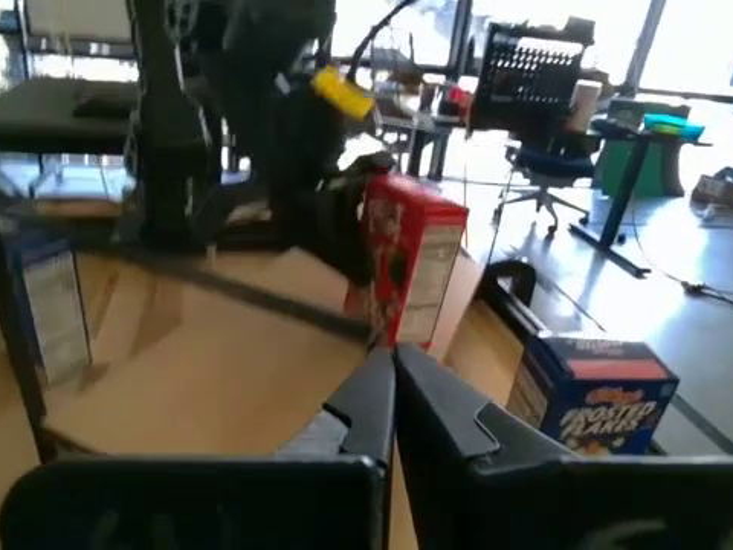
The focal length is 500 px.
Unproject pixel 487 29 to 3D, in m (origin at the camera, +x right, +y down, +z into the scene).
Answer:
(0.509, -1.032, 2.099)

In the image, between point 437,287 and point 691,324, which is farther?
point 691,324

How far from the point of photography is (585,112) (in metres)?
2.361

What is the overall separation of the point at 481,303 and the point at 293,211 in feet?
0.989

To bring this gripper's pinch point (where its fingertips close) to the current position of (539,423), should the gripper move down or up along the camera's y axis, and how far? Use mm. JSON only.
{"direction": "down", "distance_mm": 65}

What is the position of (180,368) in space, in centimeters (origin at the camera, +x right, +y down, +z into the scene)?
(-13.1, 6.6, 34.4)

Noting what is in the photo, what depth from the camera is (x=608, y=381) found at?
26.7 centimetres

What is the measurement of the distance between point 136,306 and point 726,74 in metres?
5.107

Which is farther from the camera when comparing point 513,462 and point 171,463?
point 513,462

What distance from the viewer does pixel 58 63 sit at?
9.951 ft

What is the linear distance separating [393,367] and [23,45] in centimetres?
383.5

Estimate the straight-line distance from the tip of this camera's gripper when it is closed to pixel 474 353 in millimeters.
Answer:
394

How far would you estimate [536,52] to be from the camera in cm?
217.0

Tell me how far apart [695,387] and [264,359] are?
84.69 inches

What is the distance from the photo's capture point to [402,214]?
344 millimetres

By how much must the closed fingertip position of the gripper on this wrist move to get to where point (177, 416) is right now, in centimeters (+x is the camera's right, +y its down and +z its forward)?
(-12.4, 6.9, 19.4)

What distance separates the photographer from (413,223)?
1.103 ft

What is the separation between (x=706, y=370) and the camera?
2103mm

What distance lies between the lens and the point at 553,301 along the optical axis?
2.493 metres

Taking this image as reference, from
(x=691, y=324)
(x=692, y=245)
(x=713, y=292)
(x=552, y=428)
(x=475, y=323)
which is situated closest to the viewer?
(x=552, y=428)

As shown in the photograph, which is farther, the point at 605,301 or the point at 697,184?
the point at 697,184

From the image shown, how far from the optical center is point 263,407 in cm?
32.1

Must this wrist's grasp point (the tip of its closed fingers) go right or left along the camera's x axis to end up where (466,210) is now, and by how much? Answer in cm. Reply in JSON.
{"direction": "right", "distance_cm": 6.1}

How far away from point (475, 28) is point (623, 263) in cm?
182.0

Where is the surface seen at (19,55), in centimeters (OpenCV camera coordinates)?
(-217.3, -137.0, 299.0)

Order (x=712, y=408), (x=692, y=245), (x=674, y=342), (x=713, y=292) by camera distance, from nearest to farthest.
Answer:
(x=712, y=408)
(x=674, y=342)
(x=713, y=292)
(x=692, y=245)

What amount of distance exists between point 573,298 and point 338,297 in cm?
235.3
